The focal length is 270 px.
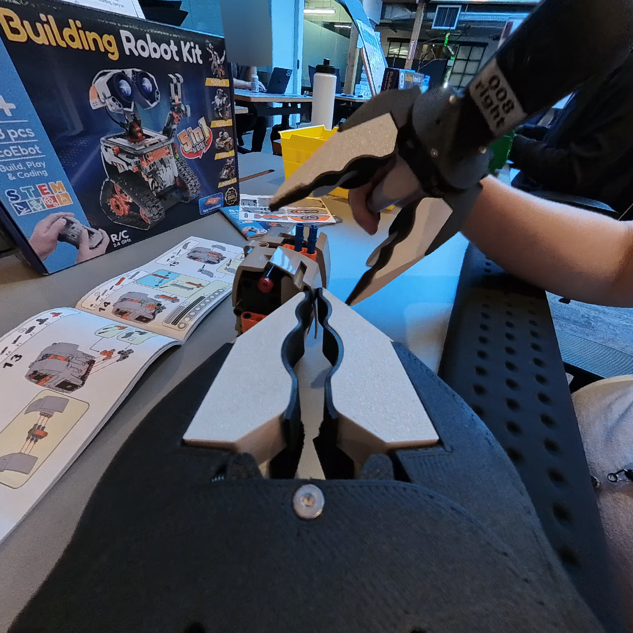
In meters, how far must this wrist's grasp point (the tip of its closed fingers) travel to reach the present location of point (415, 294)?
0.224

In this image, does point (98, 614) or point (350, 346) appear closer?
point (98, 614)

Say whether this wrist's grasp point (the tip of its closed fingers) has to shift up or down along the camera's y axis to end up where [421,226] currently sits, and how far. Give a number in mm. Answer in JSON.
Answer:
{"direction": "up", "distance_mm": 49}

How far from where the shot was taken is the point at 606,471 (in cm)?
19.8

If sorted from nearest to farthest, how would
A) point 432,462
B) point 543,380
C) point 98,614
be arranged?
point 98,614 → point 432,462 → point 543,380

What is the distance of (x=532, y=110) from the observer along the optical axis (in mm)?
157

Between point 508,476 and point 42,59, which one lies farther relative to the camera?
point 42,59

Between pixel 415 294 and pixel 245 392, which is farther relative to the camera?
pixel 415 294

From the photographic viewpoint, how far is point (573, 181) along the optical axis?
86.9cm

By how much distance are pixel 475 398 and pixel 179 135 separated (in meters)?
0.462

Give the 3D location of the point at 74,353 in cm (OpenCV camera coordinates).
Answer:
(-19.0, 2.9, 20.8)

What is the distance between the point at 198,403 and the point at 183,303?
22.7 cm

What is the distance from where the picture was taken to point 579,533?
0.472ft

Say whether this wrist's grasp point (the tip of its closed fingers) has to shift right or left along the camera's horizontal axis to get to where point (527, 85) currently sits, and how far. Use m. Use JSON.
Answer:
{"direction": "right", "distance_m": 0.120}

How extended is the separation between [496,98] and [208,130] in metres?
0.379

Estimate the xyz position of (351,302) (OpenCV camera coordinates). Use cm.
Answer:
(2.4, -1.0, 18.3)

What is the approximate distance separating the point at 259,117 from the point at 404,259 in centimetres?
315.7

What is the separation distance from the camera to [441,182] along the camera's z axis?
19.1 centimetres

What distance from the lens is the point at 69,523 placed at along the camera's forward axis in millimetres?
144

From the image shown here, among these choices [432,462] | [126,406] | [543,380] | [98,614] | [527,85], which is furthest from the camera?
[543,380]

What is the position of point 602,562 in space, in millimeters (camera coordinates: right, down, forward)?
(146, 125, 135)

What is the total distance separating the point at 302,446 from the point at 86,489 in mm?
130

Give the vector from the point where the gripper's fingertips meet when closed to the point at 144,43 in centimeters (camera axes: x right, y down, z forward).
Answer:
(-18.6, -28.1, 13.5)

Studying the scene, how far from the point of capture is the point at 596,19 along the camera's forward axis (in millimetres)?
113

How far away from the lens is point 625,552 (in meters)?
0.162

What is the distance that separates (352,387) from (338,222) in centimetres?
45.2

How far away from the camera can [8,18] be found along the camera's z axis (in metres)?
0.209
